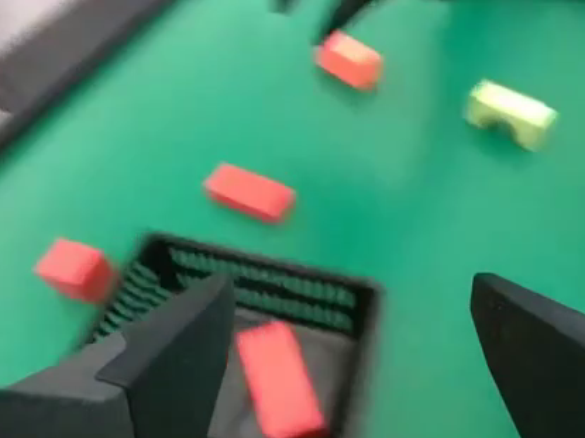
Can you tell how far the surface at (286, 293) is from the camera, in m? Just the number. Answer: 0.300
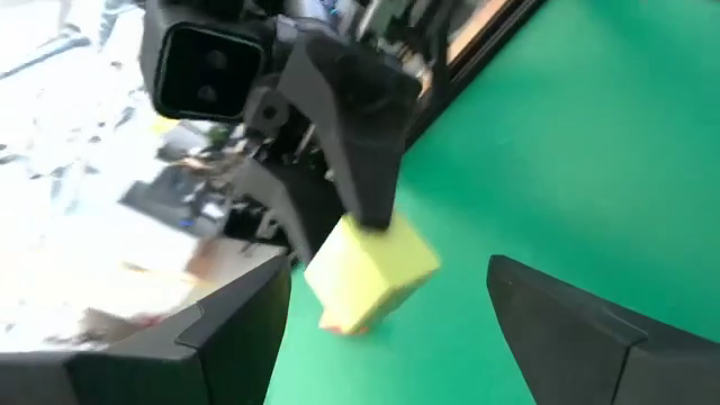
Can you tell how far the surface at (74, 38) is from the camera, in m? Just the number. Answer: 3.751
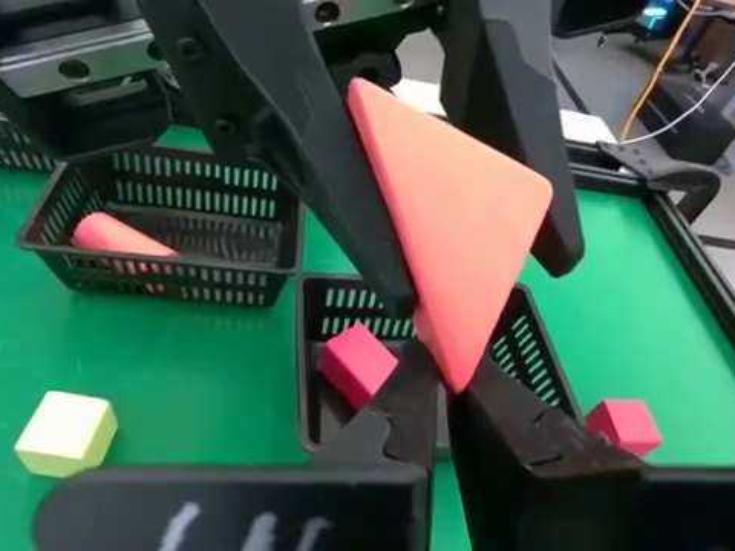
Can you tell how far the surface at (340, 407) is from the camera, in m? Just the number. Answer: 0.289
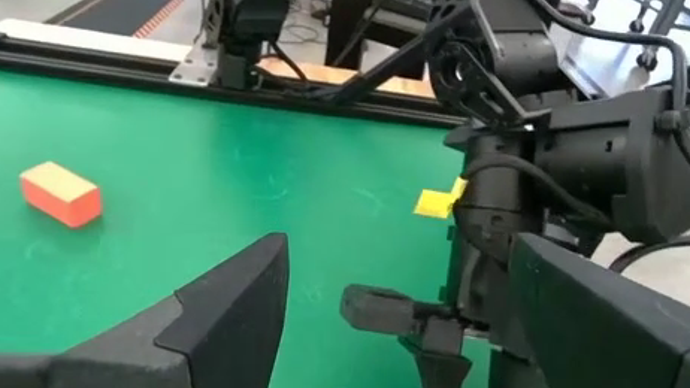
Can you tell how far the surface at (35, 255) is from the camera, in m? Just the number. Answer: 0.393
